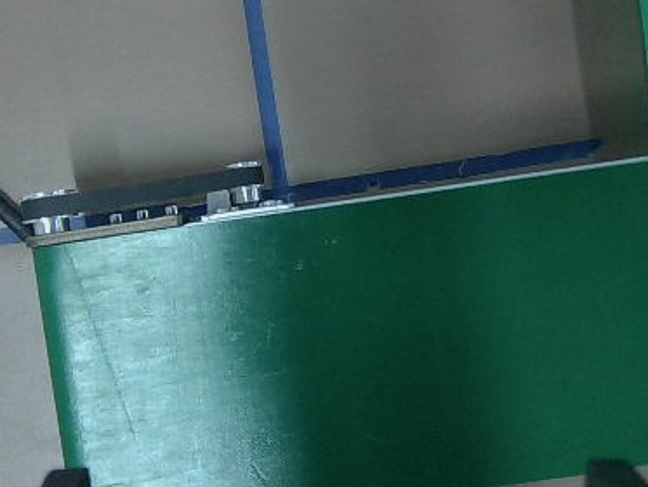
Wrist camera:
Question: From this vantage point, how far off is point (x=497, y=414) (metres)?
Answer: 0.411 m, roughly.

Question: Find the distance between point (x=143, y=369) and the camera. (in metres)
Answer: Maybe 0.402 m.

Question: Depth to point (x=582, y=66), please. (in metres)
Answer: The camera is 0.471 m from point (x=582, y=66).

Question: Which is further into the scene, point (x=334, y=51) or point (x=216, y=390)?
Answer: Farther: point (x=334, y=51)

Question: How far would I have to move to get from point (x=143, y=369) to point (x=582, y=66) in a straight line (metres)?
Answer: I get 0.299 m.

Question: Say the depth of point (x=190, y=451). (in metres)
Answer: Somewhere near 0.406 m.

Question: what depth is point (x=457, y=378) at
(in metres)
Answer: It's about 0.408 m away.

Question: how far is point (x=457, y=378) from point (x=497, y=414) in real life
(in metres)
Answer: Just about 0.027 m.

